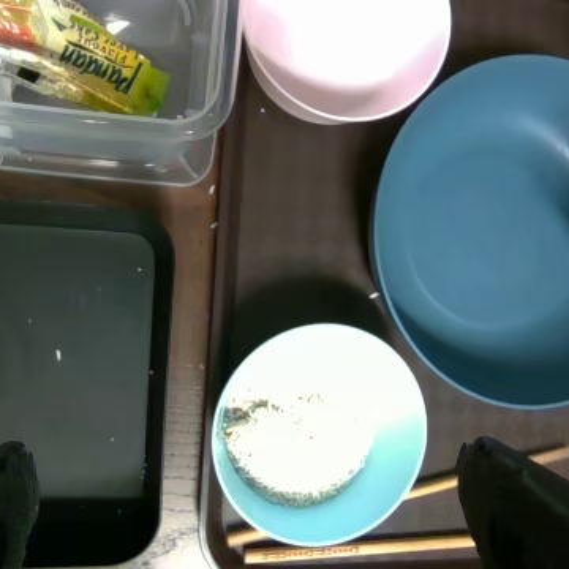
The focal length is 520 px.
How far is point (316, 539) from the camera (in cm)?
27.9
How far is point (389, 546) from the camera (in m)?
0.329
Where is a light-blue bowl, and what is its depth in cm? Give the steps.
Position in the image: (329, 353)
Opposite edges: (240, 514), (398, 356)
Span in pixels = sqrt((398 - 240)^2 + (514 - 356)^2) = 223 px
Real span ≈ 12.2 cm
Depth = focal length * real span / span in pixels = 520 * 12.2 / 223 = 28.4 cm
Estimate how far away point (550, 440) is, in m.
0.350
